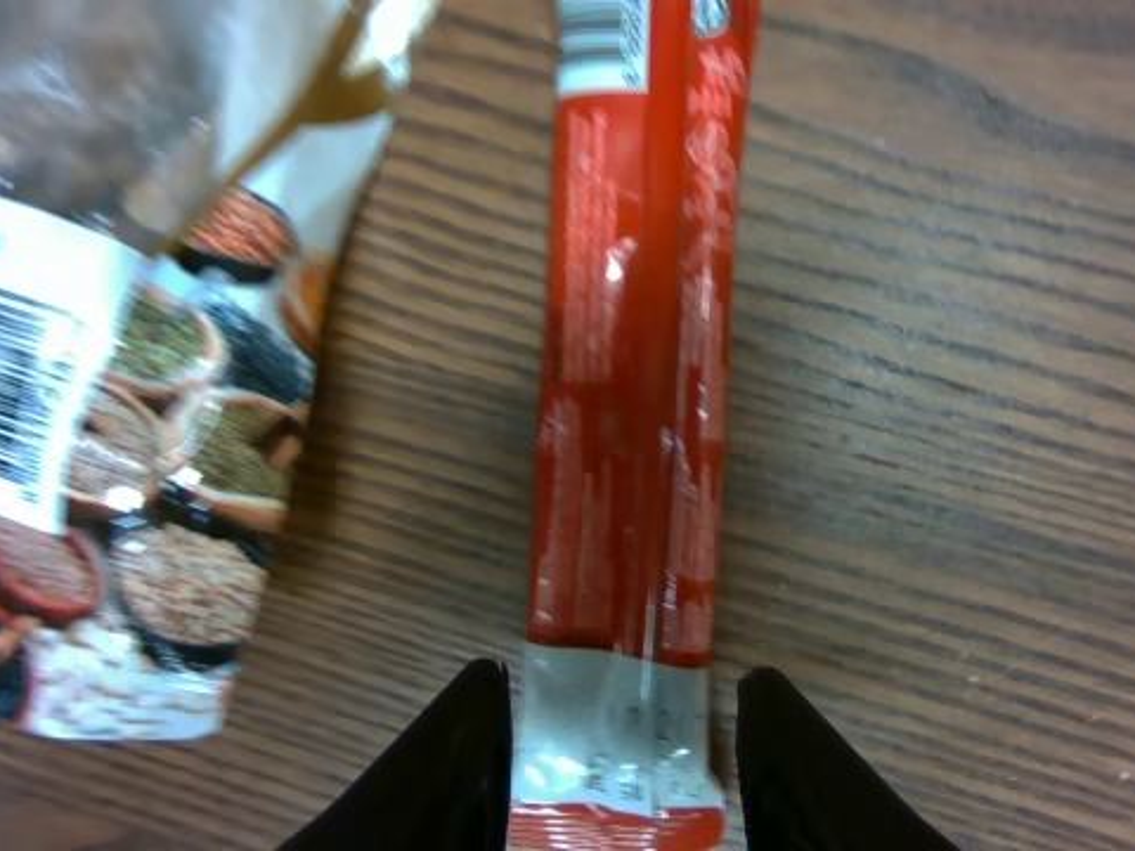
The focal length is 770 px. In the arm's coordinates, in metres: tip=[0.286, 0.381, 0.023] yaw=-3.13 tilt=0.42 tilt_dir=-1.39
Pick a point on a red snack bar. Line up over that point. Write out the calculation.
Red snack bar: at (615, 788)
Where the gripper would land: (639, 658)
Gap right in the image ≈ -0.003 m
Gap up in the image ≈ -0.020 m
Image right, in the arm's axes = (cos(yaw), sin(yaw)) = (cos(-3.13), sin(-3.13)) = (-1.000, -0.012)
Image up, in the arm's axes = (-sin(yaw), cos(yaw)) = (0.012, -1.000)
Move = gap right × image right + gap up × image up = -0.003 × (-1.000, -0.012) + (-0.020) × (0.012, -1.000) = (0.003, 0.020) m
Target = tip + move = (0.286, 0.381) + (0.003, 0.020) = (0.289, 0.401) m
Distance to move = √(0.003² + 0.020²) = 0.02022 m
Lined up before the move (within 0.02 m)? 0.02022 ≥ 0.02, so no
